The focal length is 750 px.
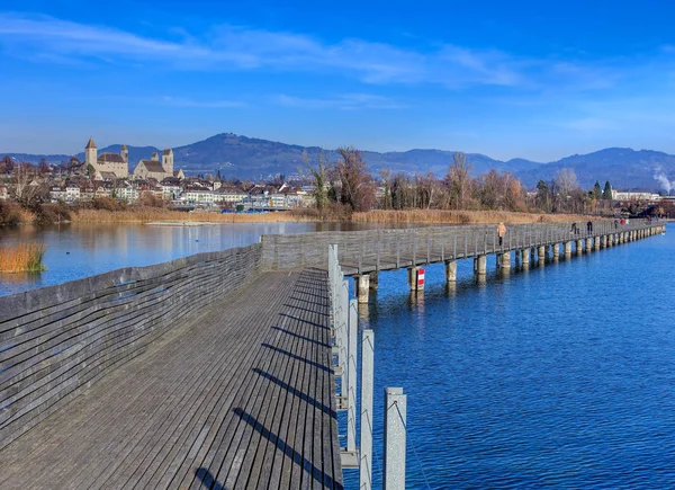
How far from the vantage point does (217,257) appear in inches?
660

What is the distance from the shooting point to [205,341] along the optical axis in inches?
468

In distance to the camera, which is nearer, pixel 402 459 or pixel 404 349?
pixel 402 459

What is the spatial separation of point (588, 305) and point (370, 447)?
70.4 ft

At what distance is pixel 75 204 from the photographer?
7869 centimetres

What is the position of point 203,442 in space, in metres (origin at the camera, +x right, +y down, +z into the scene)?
(-1.21, 1.77, 6.78)

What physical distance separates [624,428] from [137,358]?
7.79 m

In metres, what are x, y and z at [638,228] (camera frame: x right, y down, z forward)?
(30.64, -1.72, 76.81)

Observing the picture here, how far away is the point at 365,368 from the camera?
675 cm

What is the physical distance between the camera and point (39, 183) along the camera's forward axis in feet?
256

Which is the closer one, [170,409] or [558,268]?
[170,409]

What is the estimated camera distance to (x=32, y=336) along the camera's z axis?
290 inches

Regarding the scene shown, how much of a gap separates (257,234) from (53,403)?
50445 mm

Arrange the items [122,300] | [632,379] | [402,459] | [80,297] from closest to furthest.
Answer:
[402,459] < [80,297] < [122,300] < [632,379]

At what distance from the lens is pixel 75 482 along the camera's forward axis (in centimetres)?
573

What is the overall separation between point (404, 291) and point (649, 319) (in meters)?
9.57

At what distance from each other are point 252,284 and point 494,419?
386 inches

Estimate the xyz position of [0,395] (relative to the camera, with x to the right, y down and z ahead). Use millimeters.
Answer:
(-2932, 1312, 6566)

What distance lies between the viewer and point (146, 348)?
11180 millimetres

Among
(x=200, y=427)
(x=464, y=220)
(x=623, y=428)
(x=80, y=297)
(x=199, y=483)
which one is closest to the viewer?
(x=199, y=483)

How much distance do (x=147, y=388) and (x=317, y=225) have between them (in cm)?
6495

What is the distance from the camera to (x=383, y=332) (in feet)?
67.7

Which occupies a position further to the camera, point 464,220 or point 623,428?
point 464,220
